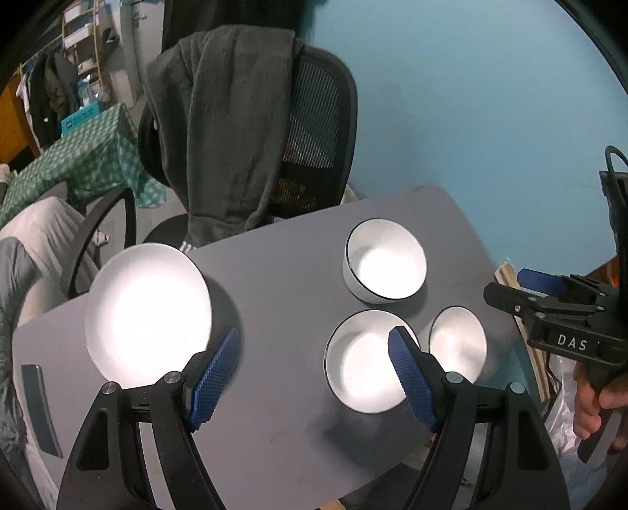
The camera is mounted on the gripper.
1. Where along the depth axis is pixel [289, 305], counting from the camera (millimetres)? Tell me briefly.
In this image, the depth of pixel [289, 305] is roughly 279 mm.
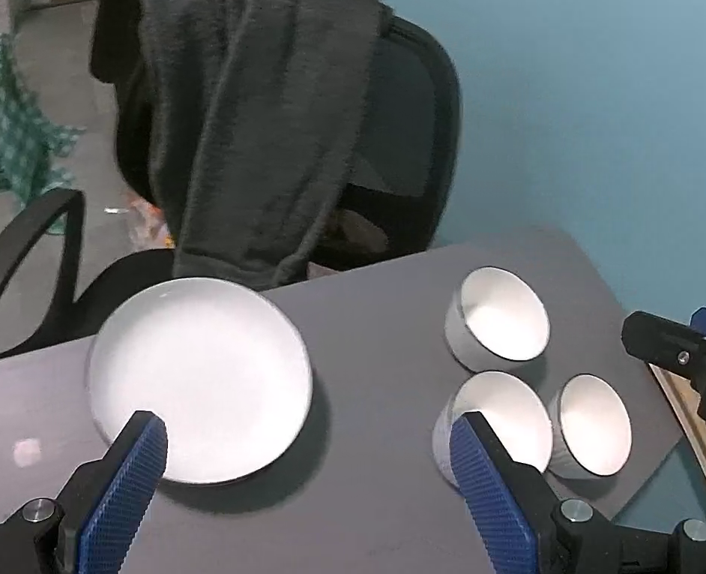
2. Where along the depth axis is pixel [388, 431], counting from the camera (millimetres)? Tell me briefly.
In this image, the depth of pixel [388, 431] is roughly 380 mm.
